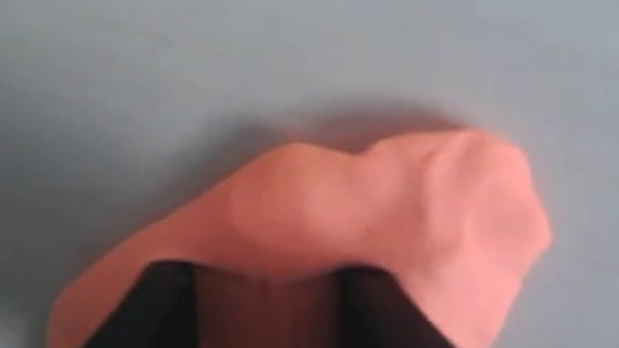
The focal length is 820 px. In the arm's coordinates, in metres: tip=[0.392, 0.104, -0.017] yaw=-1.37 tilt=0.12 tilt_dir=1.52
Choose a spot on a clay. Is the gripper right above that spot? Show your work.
Clay: pixel (440, 208)
Going straight down, the gripper lands at: (272, 324)
Error right in the image ≈ 0.022 m
Error up in the image ≈ 0.023 m
Image right, in the arm's axes = (cos(yaw), sin(yaw)) = (cos(-1.37), sin(-1.37)) = (0.199, -0.980)
Image up, in the arm's axes = (-sin(yaw), cos(yaw)) = (0.980, 0.199)
Move = error right · image right + error up · image up = 0.022 · (0.199, -0.980) + 0.023 · (0.980, 0.199) = (0.027, -0.017) m
Target = tip + move = (0.392, 0.104) + (0.027, -0.017) = (0.419, 0.087) m
Distance to move = √(0.027² + (-0.017)²) = 0.032 m
Lined up (within 0.02 m)? 0.032 ≥ 0.02, so no
